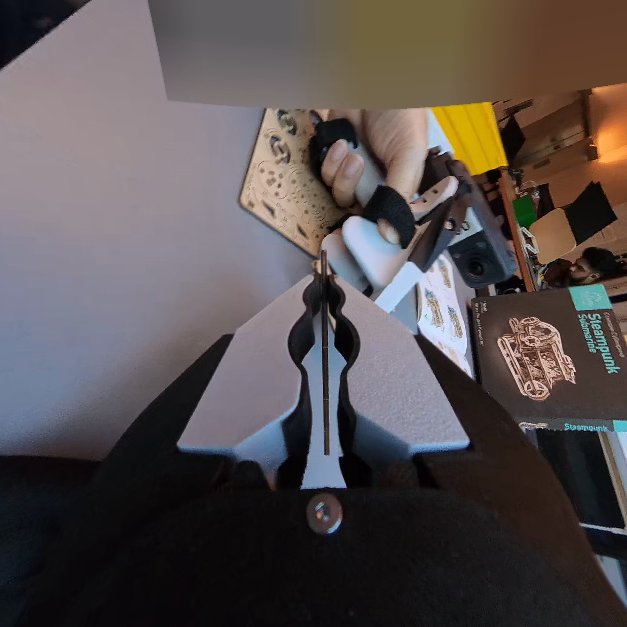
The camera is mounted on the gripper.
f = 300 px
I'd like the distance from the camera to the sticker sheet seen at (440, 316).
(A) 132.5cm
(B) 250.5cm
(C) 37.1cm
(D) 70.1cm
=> C
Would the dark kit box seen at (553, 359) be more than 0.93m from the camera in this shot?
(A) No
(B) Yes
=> A
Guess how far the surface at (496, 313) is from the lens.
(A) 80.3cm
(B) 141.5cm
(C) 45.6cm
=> C
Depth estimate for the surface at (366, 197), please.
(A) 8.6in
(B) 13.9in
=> A
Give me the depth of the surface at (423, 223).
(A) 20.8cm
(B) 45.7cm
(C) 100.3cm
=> A
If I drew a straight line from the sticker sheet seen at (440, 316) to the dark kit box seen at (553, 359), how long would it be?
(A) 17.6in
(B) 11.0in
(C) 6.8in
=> C
